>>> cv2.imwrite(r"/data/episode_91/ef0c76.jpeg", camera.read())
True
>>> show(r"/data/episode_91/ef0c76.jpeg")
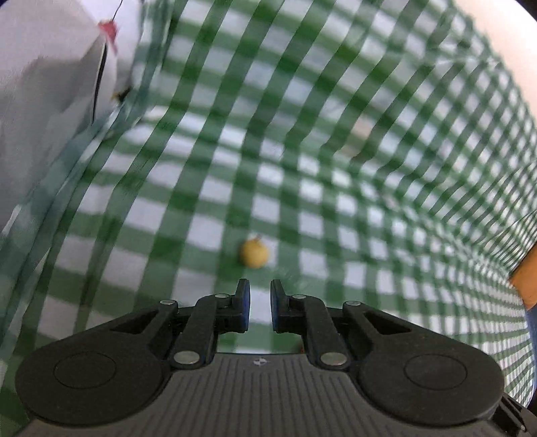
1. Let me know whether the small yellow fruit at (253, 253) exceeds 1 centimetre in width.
yes
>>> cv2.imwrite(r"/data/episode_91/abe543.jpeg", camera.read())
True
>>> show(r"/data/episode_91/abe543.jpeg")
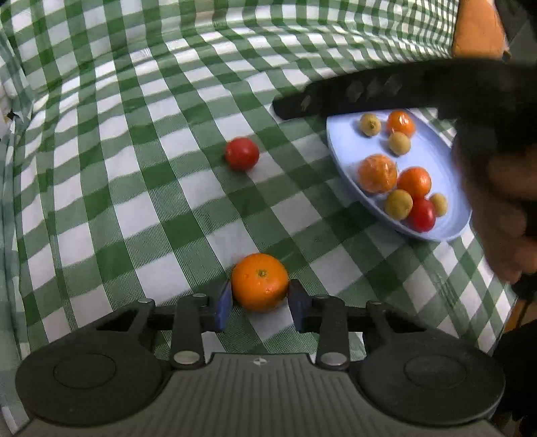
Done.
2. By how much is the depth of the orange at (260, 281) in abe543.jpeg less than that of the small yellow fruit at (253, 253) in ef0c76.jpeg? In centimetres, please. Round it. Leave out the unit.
9
